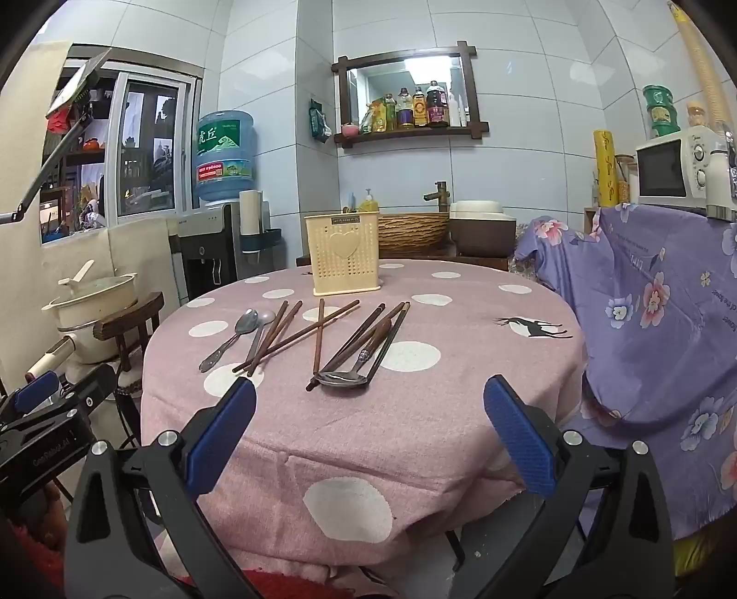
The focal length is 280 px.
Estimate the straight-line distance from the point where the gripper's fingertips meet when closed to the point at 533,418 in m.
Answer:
0.075

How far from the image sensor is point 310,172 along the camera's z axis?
114.9 centimetres

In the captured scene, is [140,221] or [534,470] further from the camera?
[140,221]

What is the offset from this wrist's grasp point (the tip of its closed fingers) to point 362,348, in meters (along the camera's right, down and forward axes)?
(-0.008, 0.021, 0.194)

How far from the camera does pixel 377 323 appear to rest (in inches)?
14.99

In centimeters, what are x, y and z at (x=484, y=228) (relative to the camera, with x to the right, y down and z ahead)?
(35.8, -21.5, 81.3)

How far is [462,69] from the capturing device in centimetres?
99.8

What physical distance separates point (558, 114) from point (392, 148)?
0.898m

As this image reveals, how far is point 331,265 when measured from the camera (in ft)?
1.744

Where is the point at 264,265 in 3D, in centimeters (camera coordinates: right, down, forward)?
(-44.6, -13.7, 114.6)

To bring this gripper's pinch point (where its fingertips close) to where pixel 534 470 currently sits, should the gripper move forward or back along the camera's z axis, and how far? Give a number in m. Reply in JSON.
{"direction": "back", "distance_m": 0.066}

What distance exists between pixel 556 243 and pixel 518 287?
0.392 meters

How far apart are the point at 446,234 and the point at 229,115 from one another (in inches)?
39.43

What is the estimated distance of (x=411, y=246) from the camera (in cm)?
99.5

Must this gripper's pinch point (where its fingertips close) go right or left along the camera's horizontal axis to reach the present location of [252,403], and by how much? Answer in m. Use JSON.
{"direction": "left", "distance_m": 0.050}

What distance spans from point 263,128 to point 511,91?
3.936 ft

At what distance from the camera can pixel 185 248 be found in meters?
0.996

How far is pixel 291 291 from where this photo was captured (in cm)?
59.1

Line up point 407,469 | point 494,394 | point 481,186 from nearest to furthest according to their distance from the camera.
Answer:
point 494,394
point 407,469
point 481,186

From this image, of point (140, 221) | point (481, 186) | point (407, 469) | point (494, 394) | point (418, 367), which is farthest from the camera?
point (481, 186)

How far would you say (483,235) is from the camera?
82.6 cm

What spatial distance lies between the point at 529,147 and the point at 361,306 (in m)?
1.217

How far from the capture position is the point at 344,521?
155mm

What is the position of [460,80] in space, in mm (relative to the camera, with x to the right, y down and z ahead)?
(456, -1083, 1054)

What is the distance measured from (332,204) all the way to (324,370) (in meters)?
1.223

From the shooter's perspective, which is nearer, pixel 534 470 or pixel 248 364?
pixel 534 470

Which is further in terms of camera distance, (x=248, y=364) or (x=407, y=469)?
(x=248, y=364)
